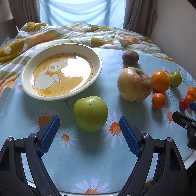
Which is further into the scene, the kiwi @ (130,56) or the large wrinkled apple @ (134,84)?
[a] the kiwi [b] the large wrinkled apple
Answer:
a
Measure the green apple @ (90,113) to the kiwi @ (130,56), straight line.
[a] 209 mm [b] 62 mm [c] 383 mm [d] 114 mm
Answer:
a
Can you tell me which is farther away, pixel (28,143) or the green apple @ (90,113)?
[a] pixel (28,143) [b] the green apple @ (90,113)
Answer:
b
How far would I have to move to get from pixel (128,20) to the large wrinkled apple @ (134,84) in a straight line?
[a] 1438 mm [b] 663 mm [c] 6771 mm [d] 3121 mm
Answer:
a
